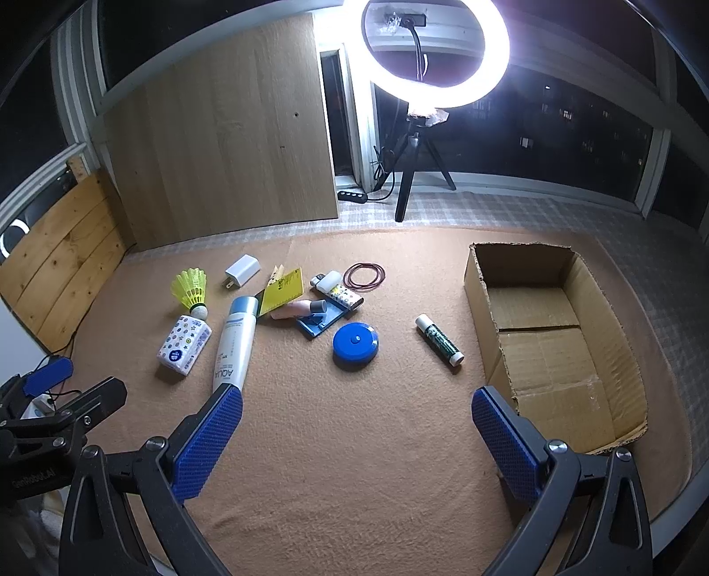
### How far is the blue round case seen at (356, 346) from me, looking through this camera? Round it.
About 29 centimetres

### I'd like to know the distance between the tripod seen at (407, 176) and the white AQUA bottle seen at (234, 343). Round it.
About 39 centimetres

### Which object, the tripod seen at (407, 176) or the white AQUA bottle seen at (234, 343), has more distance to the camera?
The tripod

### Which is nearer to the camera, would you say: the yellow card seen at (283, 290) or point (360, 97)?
The yellow card seen at (283, 290)

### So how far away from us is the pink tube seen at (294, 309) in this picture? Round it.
About 33 centimetres

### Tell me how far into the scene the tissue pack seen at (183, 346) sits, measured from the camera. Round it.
About 30 centimetres

